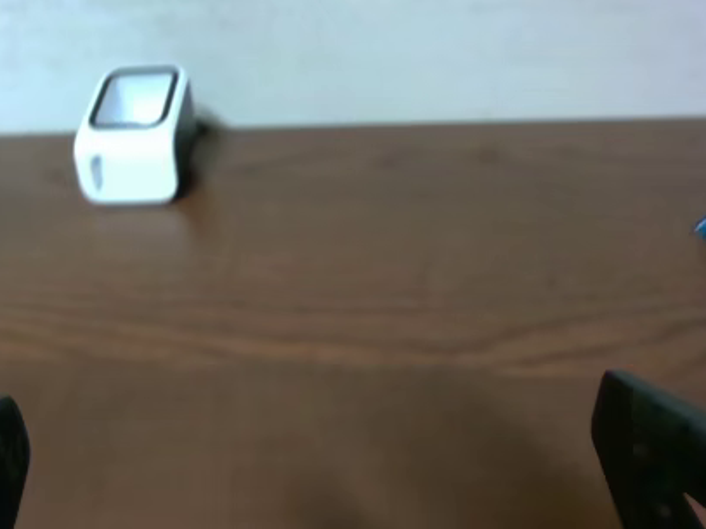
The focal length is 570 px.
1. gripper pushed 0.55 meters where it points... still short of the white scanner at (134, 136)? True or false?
False.
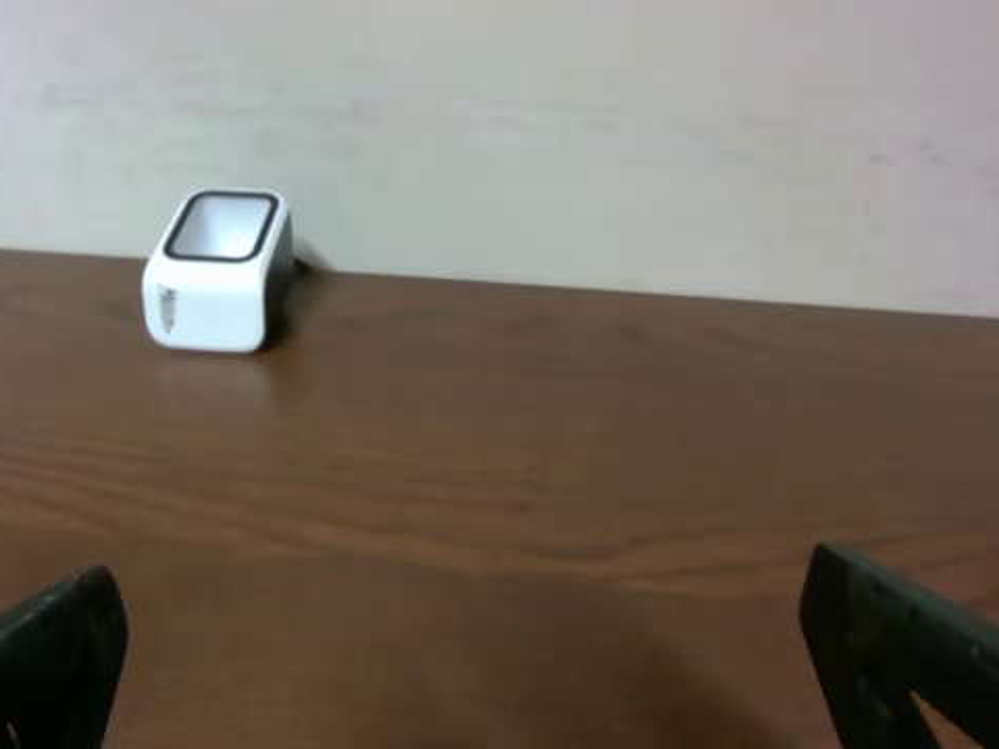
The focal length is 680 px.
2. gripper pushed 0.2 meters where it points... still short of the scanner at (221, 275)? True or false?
True.
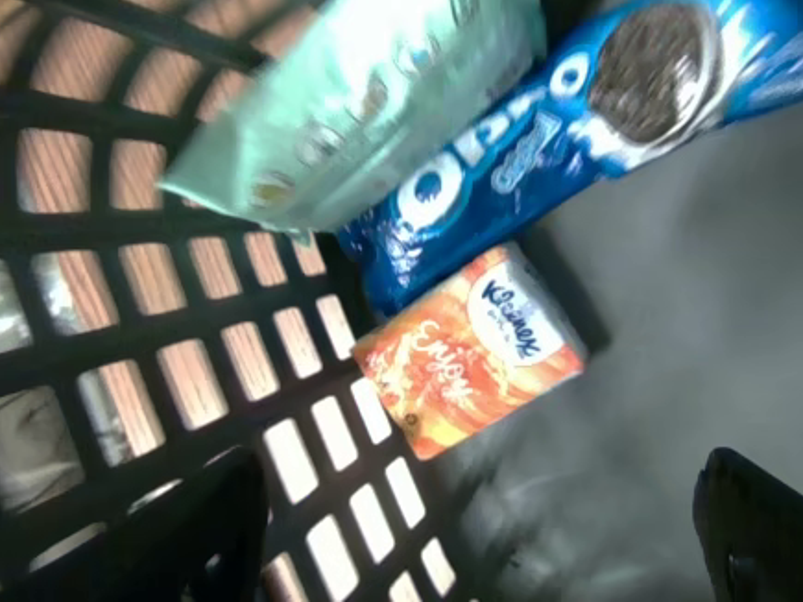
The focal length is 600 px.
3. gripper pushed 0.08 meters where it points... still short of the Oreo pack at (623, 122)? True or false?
True.
